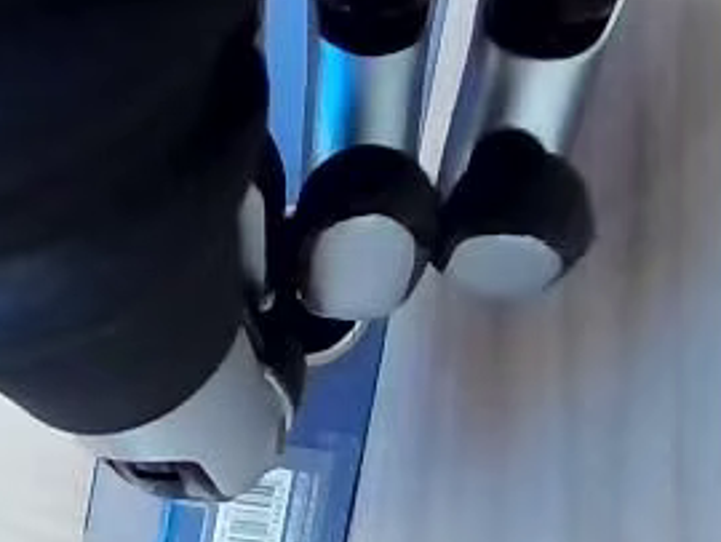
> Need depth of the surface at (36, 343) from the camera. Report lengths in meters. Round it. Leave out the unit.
0.06
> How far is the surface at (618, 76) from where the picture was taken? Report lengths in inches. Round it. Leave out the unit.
5
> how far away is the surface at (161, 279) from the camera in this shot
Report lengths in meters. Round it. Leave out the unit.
0.06
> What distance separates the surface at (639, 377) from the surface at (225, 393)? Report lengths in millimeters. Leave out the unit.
59
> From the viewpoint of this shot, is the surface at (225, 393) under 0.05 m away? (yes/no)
no
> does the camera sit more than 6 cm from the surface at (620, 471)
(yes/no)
yes
